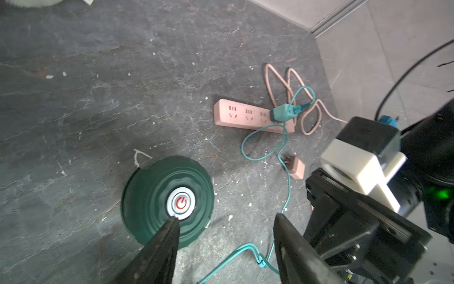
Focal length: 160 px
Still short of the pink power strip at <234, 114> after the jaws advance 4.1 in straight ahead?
yes

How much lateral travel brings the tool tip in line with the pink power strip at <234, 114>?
right by 1.6 cm

